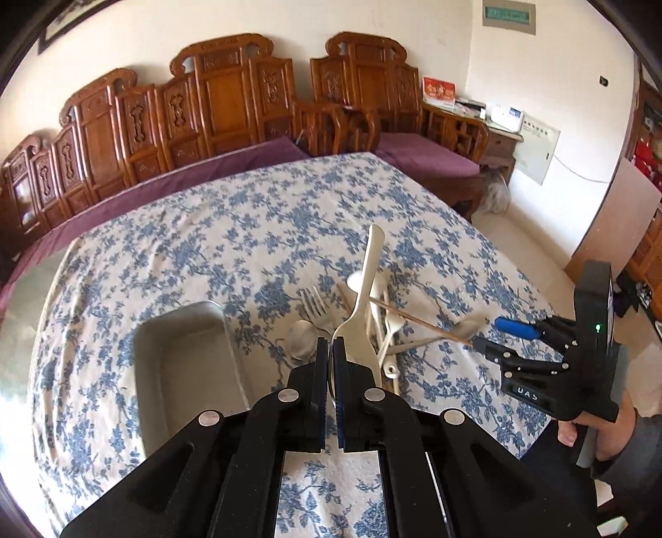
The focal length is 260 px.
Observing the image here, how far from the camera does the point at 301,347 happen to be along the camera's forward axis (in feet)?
0.962

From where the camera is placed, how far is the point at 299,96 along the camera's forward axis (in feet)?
3.550

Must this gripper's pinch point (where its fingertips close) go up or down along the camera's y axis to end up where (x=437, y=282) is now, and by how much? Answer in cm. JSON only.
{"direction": "up", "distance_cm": 3.4}

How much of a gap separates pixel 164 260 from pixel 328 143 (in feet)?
2.365

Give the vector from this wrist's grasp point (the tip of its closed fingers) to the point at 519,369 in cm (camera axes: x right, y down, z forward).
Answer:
(16.7, 4.2, 3.8)

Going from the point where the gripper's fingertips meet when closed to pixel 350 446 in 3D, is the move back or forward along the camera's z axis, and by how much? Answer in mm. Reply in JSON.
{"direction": "back", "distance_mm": 65}

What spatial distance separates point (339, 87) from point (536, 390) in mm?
1480

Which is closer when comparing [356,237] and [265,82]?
[356,237]

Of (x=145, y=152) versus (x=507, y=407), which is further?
(x=145, y=152)

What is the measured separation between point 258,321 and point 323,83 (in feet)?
4.332

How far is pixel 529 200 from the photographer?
4.249 ft

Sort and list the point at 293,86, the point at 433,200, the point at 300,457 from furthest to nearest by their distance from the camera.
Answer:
1. the point at 293,86
2. the point at 433,200
3. the point at 300,457

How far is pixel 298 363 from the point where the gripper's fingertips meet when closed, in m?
0.164

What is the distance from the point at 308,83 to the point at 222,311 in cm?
134.6

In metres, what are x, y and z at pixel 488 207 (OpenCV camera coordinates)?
(1.079, -0.508, 1.454)

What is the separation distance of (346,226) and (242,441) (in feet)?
1.398

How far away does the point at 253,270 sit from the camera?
0.379 metres

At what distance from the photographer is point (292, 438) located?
6.6 centimetres

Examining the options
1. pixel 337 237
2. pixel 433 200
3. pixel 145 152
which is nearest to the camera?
pixel 337 237

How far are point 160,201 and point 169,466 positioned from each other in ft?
2.296

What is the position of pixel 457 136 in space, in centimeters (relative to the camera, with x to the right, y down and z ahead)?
(70.0, -79.9, 110.8)

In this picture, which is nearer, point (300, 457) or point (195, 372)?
point (300, 457)

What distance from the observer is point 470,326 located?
312 millimetres

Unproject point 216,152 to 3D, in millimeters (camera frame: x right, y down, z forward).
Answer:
(-563, -639, 1049)

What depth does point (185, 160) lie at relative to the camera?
1005 millimetres

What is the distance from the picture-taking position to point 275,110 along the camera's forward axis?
3.438 ft

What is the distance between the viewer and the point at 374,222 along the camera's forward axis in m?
0.464
